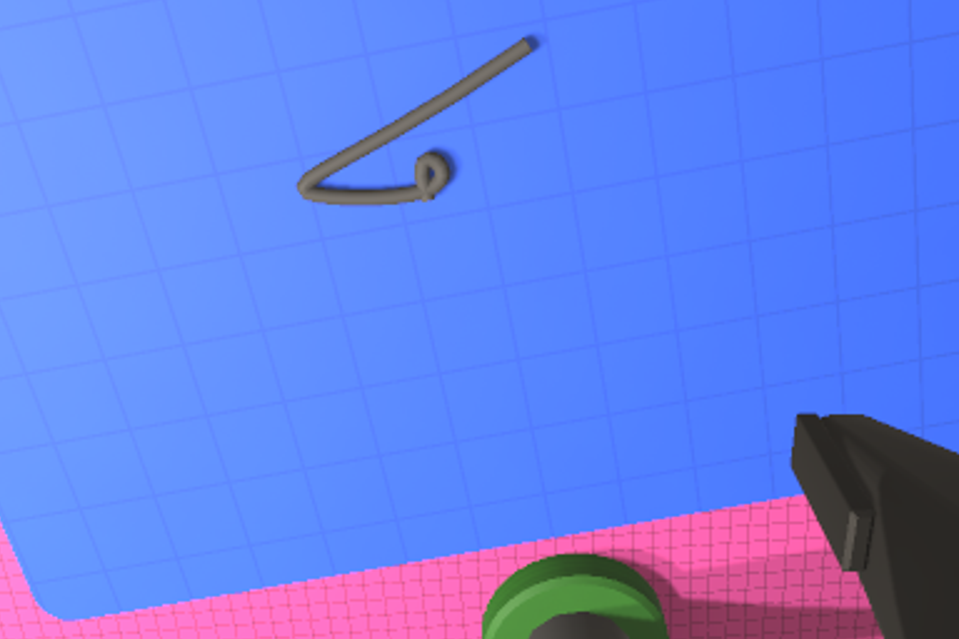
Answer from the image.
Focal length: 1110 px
Determine the lateral and vertical displacement of the end effector required to align it with the spot at (720, 445) in the gripper's own frame. Answer in centimetres. Answer in a sentence. Answer: Jog 11.9cm right and 19.5cm down.
How far apart are the fingertips and the spot at (368, 328)? Answer in centimetres. Answer in a sentence. Answer: I'd put it at 36.6cm.
